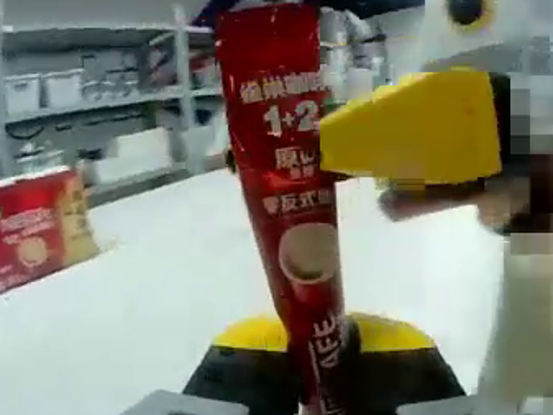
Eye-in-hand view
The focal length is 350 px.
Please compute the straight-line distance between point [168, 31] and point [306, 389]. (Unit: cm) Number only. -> 296.1
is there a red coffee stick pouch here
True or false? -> True.
